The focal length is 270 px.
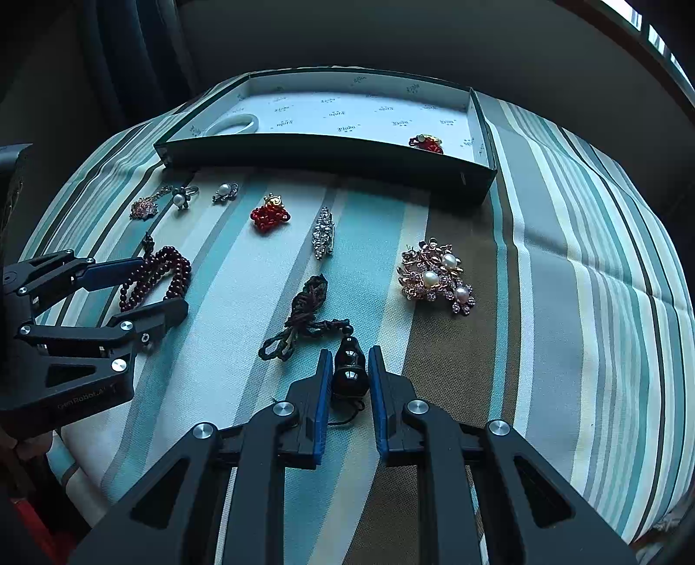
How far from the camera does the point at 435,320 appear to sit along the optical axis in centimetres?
13.9

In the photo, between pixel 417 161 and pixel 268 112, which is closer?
pixel 417 161

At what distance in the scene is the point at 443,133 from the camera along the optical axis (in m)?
0.232

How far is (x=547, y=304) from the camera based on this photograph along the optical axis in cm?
14.0

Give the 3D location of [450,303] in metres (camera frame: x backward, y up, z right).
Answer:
(-0.143, -0.006, 0.057)

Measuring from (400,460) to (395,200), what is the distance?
164 millimetres

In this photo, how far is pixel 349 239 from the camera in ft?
0.545

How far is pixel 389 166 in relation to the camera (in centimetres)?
17.8

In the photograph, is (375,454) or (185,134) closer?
(375,454)

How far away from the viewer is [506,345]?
5.11 inches

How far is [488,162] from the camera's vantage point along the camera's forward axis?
169 mm

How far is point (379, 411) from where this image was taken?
0.267ft

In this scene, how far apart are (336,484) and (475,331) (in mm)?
108

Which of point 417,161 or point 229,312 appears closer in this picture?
point 229,312

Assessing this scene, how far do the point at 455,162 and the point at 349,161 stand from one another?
77mm

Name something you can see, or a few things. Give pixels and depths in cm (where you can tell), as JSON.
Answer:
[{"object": "pearl brooch", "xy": [437, 276], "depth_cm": 13.6}, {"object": "braided cord", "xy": [304, 317]}]

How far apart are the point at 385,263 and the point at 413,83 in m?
0.283

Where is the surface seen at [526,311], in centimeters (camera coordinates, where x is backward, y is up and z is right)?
(-13.8, -1.2, 10.9)
